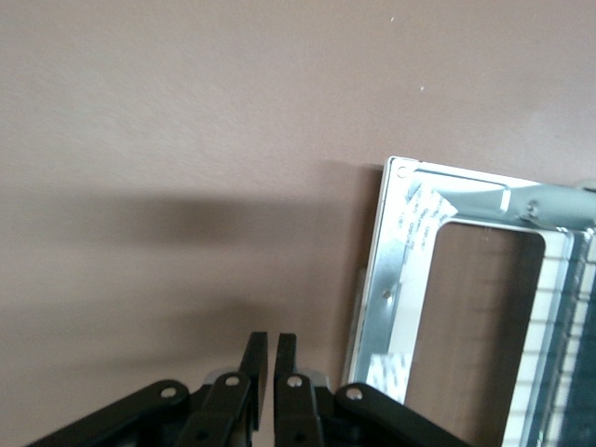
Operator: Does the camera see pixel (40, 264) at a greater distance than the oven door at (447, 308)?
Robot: no
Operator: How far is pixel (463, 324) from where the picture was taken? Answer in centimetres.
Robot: 28.6 centimetres
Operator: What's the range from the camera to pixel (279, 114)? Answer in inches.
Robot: 8.9 inches
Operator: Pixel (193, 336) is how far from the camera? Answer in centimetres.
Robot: 22.9 centimetres
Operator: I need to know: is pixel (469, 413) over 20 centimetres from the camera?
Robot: yes
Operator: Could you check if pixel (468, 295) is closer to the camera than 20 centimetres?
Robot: no
